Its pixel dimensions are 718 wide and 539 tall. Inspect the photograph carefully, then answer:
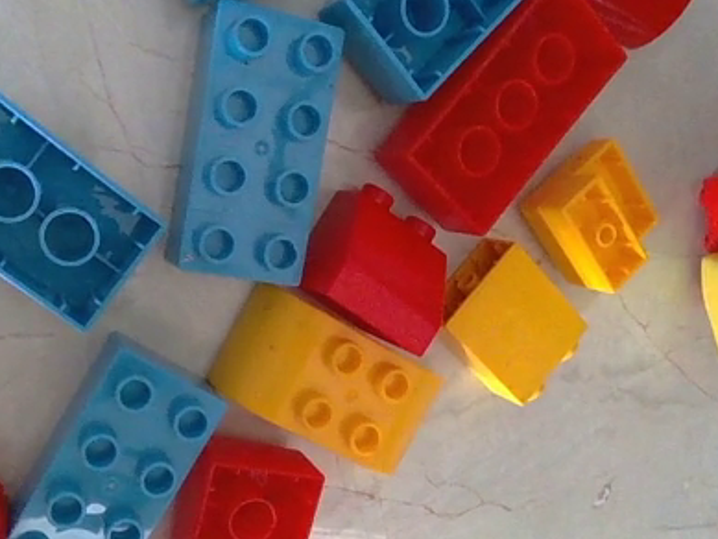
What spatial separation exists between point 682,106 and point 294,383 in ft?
0.515

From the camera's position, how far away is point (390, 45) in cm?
19.2

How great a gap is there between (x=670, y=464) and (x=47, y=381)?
0.216 meters

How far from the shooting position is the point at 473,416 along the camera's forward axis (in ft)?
0.762

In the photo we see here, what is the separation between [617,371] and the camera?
254 millimetres

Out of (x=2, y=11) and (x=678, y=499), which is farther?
(x=678, y=499)

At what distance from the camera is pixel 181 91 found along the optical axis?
18.2cm

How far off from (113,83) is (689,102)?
18.1cm

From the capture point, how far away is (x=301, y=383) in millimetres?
185

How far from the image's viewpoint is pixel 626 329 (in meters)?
0.253

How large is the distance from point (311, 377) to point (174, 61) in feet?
0.286

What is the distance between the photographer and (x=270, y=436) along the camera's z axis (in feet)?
0.664

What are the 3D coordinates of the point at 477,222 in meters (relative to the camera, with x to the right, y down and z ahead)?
(0.030, -0.012, 0.196)

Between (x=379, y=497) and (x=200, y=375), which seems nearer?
(x=200, y=375)

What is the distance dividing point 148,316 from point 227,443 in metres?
0.040

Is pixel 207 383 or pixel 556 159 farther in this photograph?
pixel 556 159

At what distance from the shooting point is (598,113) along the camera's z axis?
0.774 feet

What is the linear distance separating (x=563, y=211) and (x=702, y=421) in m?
0.117

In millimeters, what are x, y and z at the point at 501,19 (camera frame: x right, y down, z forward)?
(35, -62, 190)

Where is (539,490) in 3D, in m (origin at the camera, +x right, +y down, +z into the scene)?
(0.060, 0.074, 0.247)

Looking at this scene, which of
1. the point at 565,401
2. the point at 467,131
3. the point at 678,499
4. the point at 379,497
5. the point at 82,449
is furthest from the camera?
the point at 678,499

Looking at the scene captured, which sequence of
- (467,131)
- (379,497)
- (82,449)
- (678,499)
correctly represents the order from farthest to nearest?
1. (678,499)
2. (379,497)
3. (467,131)
4. (82,449)

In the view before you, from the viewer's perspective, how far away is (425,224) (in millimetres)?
202
